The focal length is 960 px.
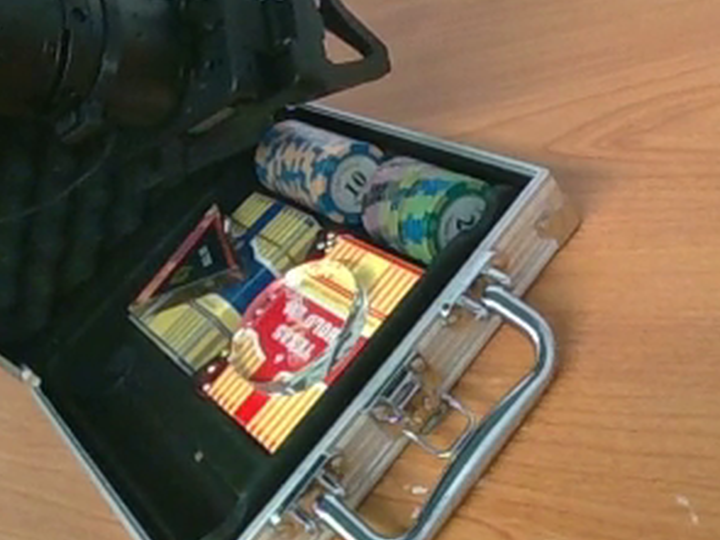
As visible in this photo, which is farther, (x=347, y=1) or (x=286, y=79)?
(x=347, y=1)

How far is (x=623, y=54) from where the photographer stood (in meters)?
0.438

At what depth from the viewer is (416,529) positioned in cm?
32.5

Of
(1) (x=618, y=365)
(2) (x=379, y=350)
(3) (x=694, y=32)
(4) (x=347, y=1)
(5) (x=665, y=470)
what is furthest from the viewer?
(4) (x=347, y=1)

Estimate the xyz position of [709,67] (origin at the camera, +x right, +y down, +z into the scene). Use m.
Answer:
(0.151, -0.087, 0.399)

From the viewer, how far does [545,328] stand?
1.116 ft

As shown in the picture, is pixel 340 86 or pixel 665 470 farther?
pixel 340 86

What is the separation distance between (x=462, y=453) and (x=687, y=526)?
8.2cm

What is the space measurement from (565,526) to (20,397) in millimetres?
365

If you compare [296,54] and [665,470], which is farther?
[296,54]

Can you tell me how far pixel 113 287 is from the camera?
480 millimetres

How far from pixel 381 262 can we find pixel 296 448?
8.5 cm

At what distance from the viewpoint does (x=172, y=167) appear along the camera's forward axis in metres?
0.452

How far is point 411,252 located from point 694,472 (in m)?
0.144

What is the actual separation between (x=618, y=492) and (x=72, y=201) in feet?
0.964

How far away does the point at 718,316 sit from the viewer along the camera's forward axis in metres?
0.318

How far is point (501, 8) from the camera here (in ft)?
1.745

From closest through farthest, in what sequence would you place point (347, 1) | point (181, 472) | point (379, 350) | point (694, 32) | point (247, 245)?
point (379, 350) → point (181, 472) → point (694, 32) → point (247, 245) → point (347, 1)

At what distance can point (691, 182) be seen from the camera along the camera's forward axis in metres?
0.363

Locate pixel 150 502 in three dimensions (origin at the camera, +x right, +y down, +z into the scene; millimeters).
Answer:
(-82, 90, 389)

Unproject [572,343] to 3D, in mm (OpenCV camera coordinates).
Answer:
(78, 26, 348)

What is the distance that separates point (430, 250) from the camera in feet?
1.231

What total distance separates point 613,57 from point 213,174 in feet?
0.689
